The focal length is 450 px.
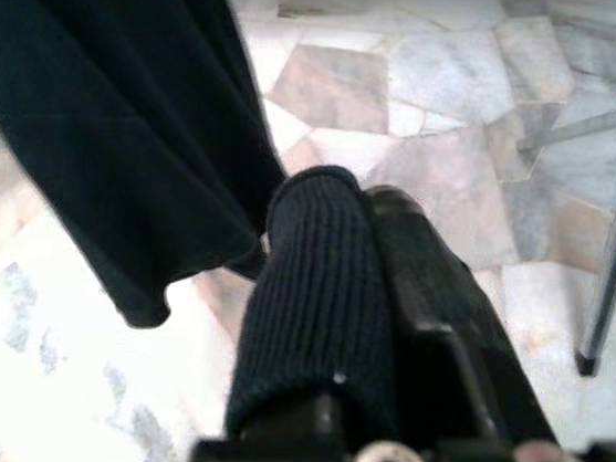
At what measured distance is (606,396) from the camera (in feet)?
2.206

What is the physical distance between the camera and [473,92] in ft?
3.364

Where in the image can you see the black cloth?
(116, 134)

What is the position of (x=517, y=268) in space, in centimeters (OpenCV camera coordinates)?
(37.0, 6.6, 80.6)

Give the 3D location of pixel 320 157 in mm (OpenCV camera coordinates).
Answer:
(25, -159, 966)

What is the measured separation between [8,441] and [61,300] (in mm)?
247

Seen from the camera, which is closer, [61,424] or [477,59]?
[61,424]

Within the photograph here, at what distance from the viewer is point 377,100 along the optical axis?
1.040 metres

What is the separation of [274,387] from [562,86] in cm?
115.3

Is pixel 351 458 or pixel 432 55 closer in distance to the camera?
pixel 351 458

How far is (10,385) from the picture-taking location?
766 mm

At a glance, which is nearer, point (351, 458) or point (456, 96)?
point (351, 458)

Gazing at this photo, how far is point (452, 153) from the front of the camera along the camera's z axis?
946mm

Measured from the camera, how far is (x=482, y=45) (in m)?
1.096

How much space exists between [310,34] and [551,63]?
0.585m

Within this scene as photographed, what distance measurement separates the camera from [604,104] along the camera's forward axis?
978mm

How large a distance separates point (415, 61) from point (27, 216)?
963 millimetres

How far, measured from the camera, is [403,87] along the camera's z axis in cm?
105.2
